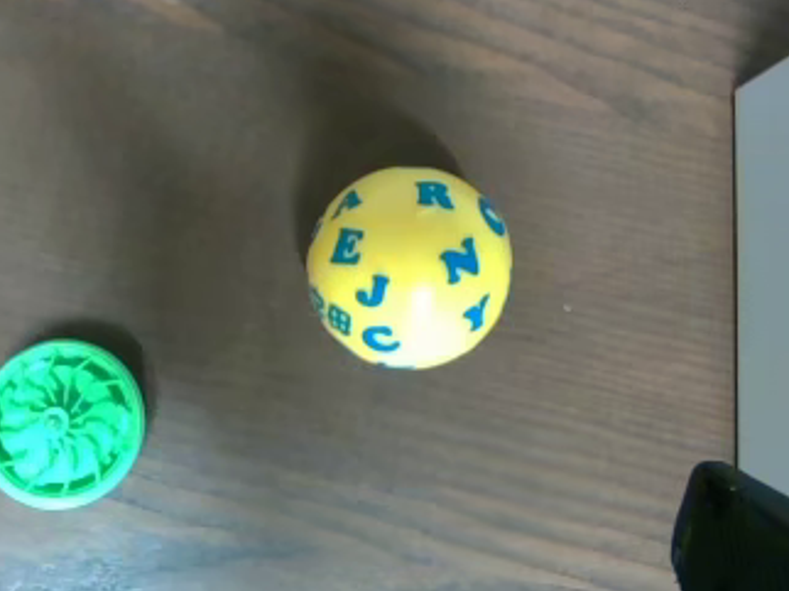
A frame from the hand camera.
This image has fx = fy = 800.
When a scanner sweeps this picture from top to bottom, does it reach the green disc earlier than the yellow ball?
No
If the green disc drifted to the left in the image, would it gain clearance from the yellow ball?
Yes
Cropping slivers off the image's lower edge, which object is lost sooner, the yellow ball or the green disc?
The green disc
If this image were shown on a transparent display and viewed from its front, is the green disc to the left or right of the yellow ball?
Left
